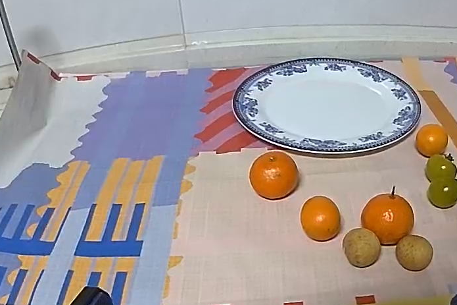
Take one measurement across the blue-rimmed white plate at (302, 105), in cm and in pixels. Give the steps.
Actual size ≈ 21.9 cm
Opposite edges: (233, 105), (419, 105)
Apparent size = 419 - 233 = 186 px
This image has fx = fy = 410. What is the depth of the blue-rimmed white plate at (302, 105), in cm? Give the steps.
Distance = focal length * actual size / apparent size = 410 * 21.9 / 186 = 48.3 cm
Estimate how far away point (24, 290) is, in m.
0.277
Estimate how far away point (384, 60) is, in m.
0.559
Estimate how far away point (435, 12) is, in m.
0.528
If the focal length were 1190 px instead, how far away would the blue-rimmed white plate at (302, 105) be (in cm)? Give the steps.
Distance = focal length * actual size / apparent size = 1190 * 21.9 / 186 = 140.1 cm
